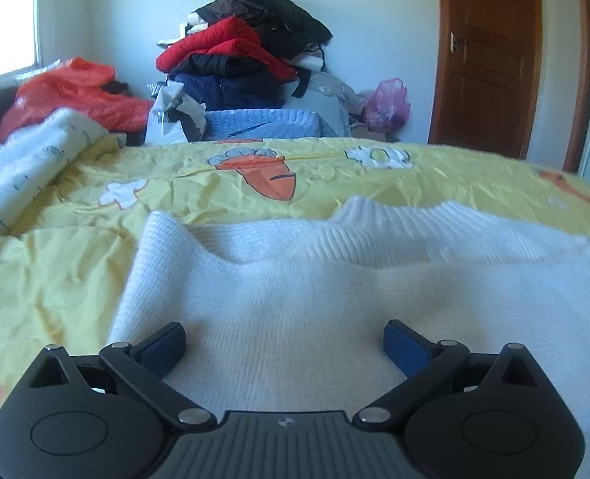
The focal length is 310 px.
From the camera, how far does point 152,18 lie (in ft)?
5.40

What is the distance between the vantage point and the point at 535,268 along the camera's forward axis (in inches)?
7.46

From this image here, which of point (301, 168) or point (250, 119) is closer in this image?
point (301, 168)

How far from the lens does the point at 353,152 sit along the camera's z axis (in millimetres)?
423

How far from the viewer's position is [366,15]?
5.229 ft

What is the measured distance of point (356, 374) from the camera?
12.3 centimetres

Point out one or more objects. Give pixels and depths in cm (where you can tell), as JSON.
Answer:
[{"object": "pink bag", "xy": [386, 102], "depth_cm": 164.8}, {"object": "rolled white blanket", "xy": [14, 176]}, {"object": "orange bag", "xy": [76, 86], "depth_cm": 50.7}, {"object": "wooden door", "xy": [490, 65], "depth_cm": 160.4}, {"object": "white knitted sweater", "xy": [330, 291], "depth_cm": 16.7}, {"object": "yellow bedsheet", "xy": [63, 275], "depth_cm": 17.7}]

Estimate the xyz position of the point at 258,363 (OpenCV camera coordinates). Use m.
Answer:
(-0.016, 0.055, 0.127)

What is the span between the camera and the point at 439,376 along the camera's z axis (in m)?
0.07

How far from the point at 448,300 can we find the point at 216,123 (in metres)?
0.61

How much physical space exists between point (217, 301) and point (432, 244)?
0.560 feet

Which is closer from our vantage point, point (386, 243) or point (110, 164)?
point (386, 243)

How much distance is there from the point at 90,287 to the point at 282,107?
148.0 centimetres

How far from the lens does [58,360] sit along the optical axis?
0.07 m

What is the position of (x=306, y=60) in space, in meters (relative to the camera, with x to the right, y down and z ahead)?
(0.067, -0.968, 1.463)

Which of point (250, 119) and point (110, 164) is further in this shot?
point (250, 119)

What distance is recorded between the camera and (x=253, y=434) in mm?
53

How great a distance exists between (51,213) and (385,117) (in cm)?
176.6
